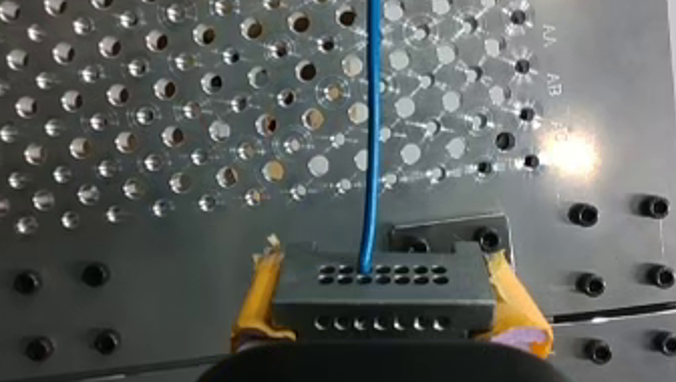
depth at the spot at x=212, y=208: 10.4 in
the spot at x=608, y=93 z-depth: 9.8 in
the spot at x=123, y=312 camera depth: 10.7 in
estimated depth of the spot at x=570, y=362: 10.2 in
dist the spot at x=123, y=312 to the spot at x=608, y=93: 9.0 in
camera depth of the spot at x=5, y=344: 10.9 in
